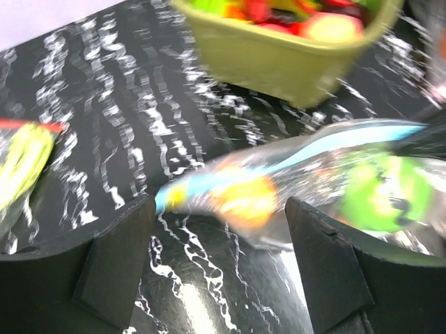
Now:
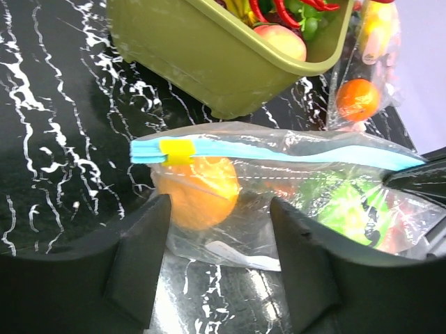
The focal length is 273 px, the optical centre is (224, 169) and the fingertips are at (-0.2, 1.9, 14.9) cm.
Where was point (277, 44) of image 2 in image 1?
[319, 36]
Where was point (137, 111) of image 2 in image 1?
[232, 119]
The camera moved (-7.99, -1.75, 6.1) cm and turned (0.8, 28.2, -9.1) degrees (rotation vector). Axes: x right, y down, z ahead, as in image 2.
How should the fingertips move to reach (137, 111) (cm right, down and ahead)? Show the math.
In image 1: (232, 119)
Lens distortion: small
With the camera's turn undone = (232, 119) rotated by (-0.8, -28.2, 9.1) degrees = (98, 108)
Parallax in x = 98 - 137 = -39 px
Pixels from centre = 98 - 224 = -126 px
Depth = (focal length · move right - pixels from centre · move ahead) / parallax = (273 · (-7.99) - (-126) · 6.1) / (-39) = (-2181.27 - (-768.6)) / (-39) = -1412.67 / (-39) = 36.2 cm
Right of the camera = (x - centre x) · depth / focal length = (137 - 224) · 36.2 / 273 = -11.5 cm
Down from the camera = (y - centre y) · depth / focal length = (111 - 169) · 36.2 / 273 = -7.7 cm
From the fingertips = (right, down, depth) - fingertips = (-11.5, -7.7, 36.2) - (-0.2, 1.9, 14.9) = (-11.3, -9.6, 21.3) cm
Between the fingers? no
